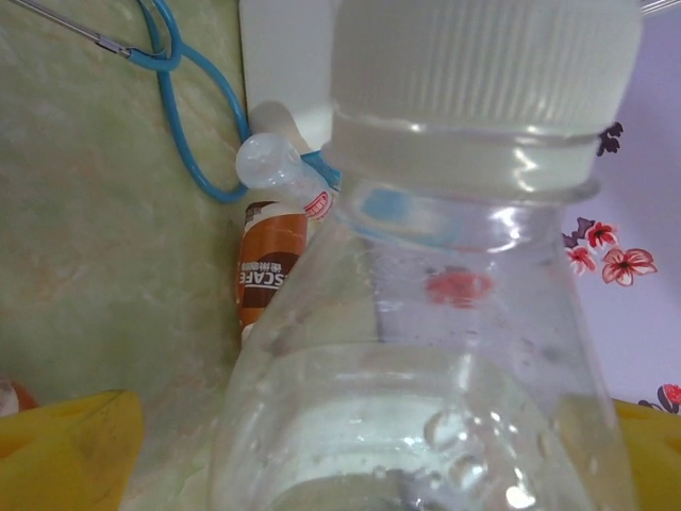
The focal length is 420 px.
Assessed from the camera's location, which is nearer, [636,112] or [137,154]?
[137,154]

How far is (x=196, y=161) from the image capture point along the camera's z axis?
352 millimetres

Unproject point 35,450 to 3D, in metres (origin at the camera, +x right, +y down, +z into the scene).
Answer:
(-0.046, 0.030, 0.063)

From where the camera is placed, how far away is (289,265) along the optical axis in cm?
34.1

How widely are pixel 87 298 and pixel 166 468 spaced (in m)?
0.12

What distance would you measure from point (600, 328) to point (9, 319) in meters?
0.69

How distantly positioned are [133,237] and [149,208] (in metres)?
0.03

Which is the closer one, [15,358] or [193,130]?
[15,358]

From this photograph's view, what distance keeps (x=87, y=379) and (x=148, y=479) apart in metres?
0.07

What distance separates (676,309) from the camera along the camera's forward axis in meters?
0.58

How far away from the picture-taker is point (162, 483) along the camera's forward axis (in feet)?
0.86

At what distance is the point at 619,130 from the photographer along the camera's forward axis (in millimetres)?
629

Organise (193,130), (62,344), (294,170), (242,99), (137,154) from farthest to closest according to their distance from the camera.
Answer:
(242,99)
(294,170)
(193,130)
(137,154)
(62,344)

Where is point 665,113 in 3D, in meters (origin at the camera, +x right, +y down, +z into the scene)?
(0.476, -0.208, 0.606)

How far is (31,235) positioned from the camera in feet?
0.72

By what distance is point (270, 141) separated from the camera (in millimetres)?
371

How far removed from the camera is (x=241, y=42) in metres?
0.46

